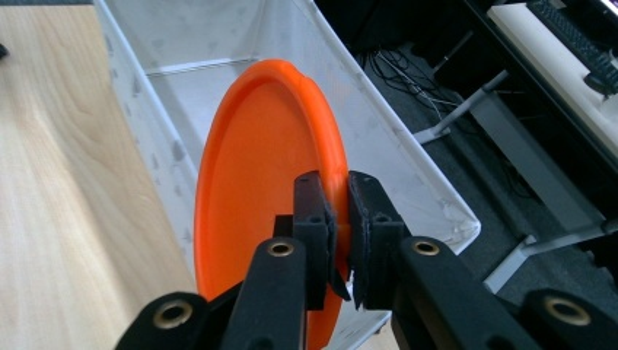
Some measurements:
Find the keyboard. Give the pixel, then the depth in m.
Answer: (575, 35), 0.94 m
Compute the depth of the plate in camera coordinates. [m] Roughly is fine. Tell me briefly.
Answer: Depth: 0.20 m.
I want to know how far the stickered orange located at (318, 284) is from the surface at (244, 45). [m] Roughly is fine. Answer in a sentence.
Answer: I don't see a stickered orange.
